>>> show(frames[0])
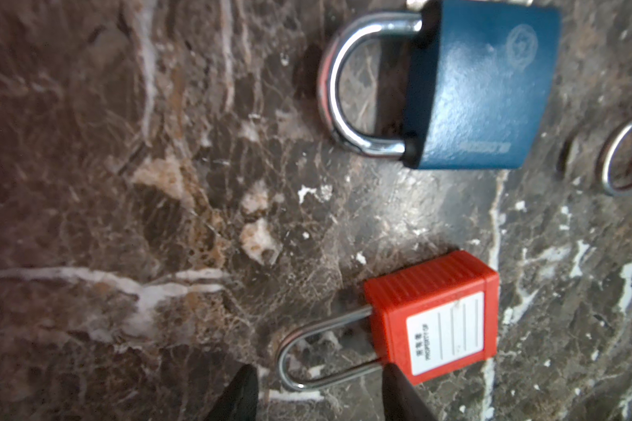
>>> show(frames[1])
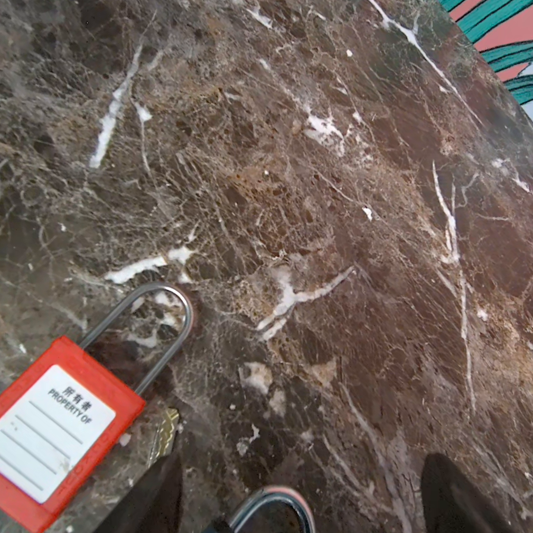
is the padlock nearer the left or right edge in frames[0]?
Right
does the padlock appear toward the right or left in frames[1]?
Left
